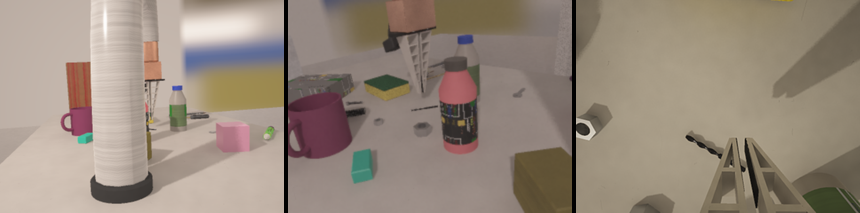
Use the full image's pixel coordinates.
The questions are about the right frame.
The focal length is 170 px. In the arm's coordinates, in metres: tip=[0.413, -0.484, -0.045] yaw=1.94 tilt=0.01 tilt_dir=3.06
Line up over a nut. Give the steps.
Nut: at (592, 124)
Spot straight below the gripper: (737, 125)
Gap right in the picture ≈ -0.103 m
Gap up in the picture ≈ 0.005 m
Picture right, in the arm's axes = (cos(yaw), sin(yaw)) = (cos(1.94), sin(1.94)) = (-0.361, 0.933)
Picture up, in the arm's axes = (-sin(yaw), cos(yaw)) = (-0.933, -0.361)
Move = gap right × picture right + gap up × picture up = -0.103 × (-0.361, 0.933) + 0.005 × (-0.933, -0.361) = (0.033, -0.098) m
Target = tip + move = (0.413, -0.484) + (0.033, -0.098) = (0.446, -0.582) m
Length of the move = √(0.033² + (-0.098)²) = 0.103 m
Lined up before the move (within 0.02 m)? 0.103 ≥ 0.02, so no
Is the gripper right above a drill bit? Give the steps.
Drill bit: at (709, 150)
Spot straight below the gripper: (737, 125)
Gap right in the picture ≈ -0.022 m
Gap up in the picture ≈ -0.020 m
Picture right, in the arm's axes = (cos(yaw), sin(yaw)) = (cos(1.94), sin(1.94)) = (-0.361, 0.933)
Picture up, in the arm's axes = (-sin(yaw), cos(yaw)) = (-0.933, -0.361)
Move = gap right × picture right + gap up × picture up = -0.022 × (-0.361, 0.933) + (-0.020) × (-0.933, -0.361) = (0.027, -0.013) m
Target = tip + move = (0.413, -0.484) + (0.027, -0.013) = (0.440, -0.497) m
Length of the move = √(0.027² + (-0.013)²) = 0.030 m
Lined up (within 0.02 m)? 0.030 ≥ 0.02, so no
